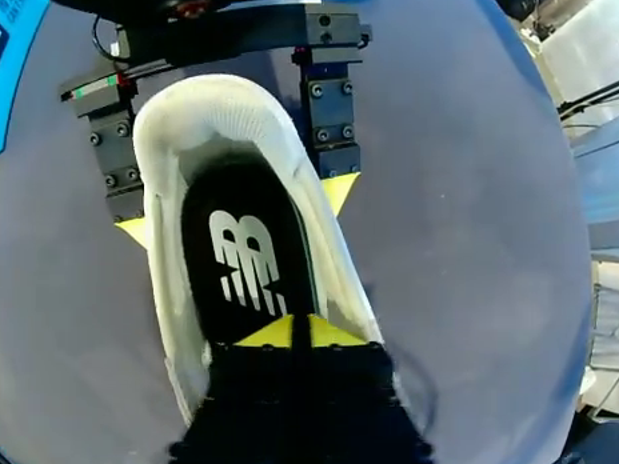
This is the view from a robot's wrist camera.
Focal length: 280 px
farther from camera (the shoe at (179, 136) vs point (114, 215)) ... point (114, 215)
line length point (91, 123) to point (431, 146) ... 22.1cm
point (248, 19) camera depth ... 7.9cm
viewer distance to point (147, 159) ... 6.9cm
